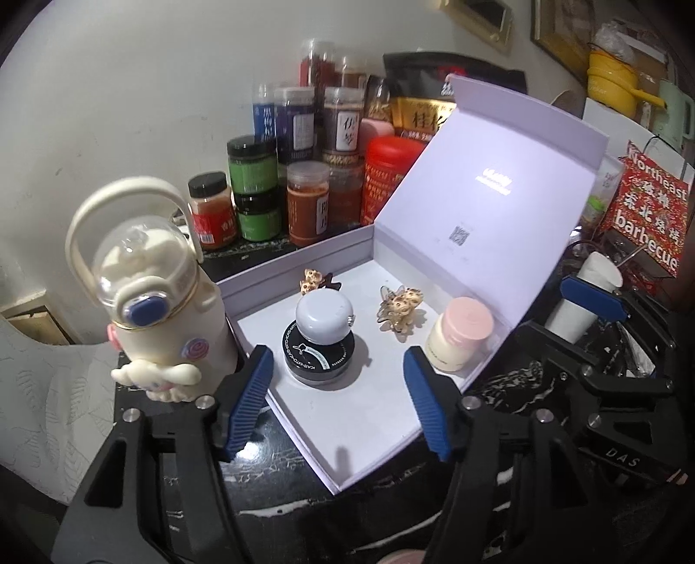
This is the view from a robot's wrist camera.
### What is the Euclidean distance between the dark snack bag located at 435,96 and the surface at 547,397 in cm?
44.9

### Out of the dark snack bag located at 435,96 and the surface at 484,231, which is closer in?
surface at 484,231

### What distance separates the surface at 339,208 from the camera in cm?
40.6

### depth from camera for the surface at 438,368
(in cm)
25.6

### Is the surface at 547,397 further back in the scene than the surface at 258,218? (yes/no)
No.

### How far does the surface at 198,185 lie from the point of view of this shot in cm?
32.2

### Estimate the camera's range to the surface at 362,49. (in cm)
35.3

